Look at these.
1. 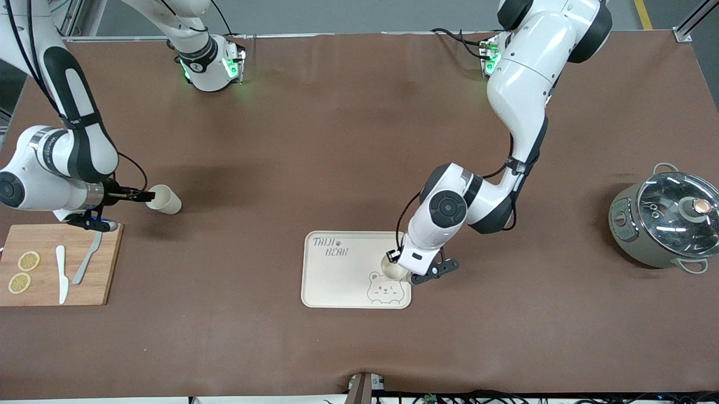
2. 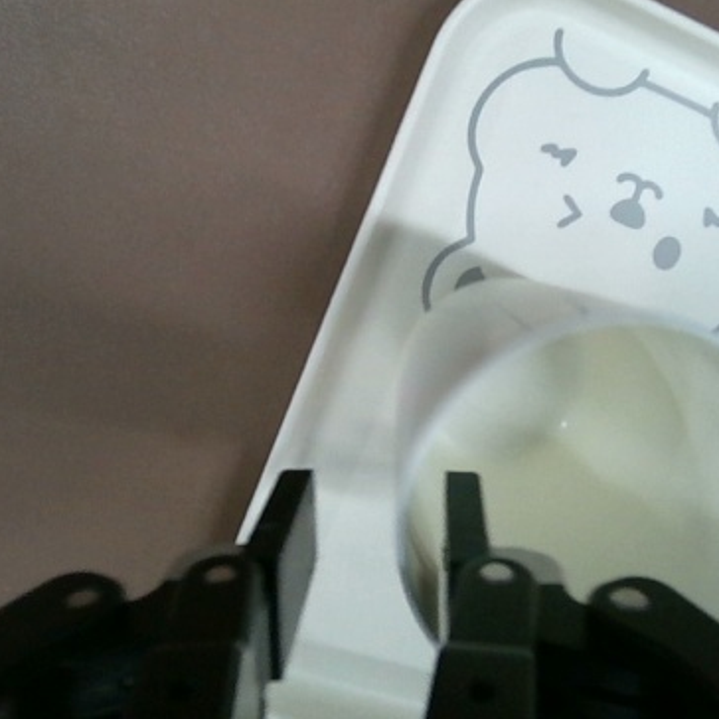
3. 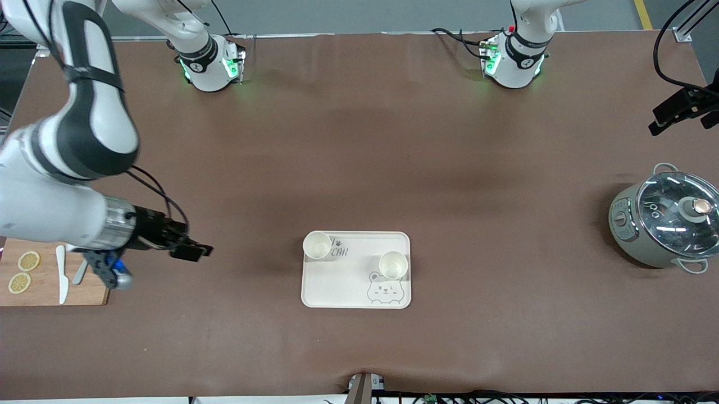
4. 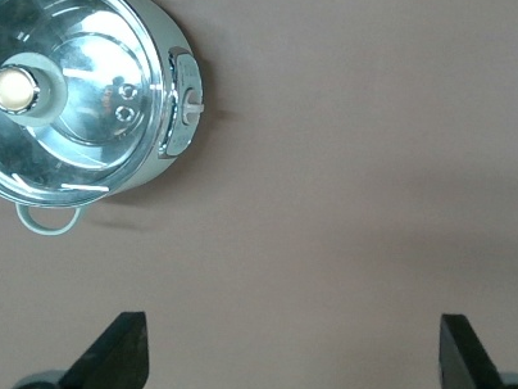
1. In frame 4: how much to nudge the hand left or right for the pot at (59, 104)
Left 24.1cm.
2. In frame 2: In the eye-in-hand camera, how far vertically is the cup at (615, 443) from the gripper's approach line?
Up 0.7cm.
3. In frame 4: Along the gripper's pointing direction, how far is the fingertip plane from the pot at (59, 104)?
31.2cm.
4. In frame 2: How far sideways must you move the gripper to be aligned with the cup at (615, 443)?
Right 6.2cm.
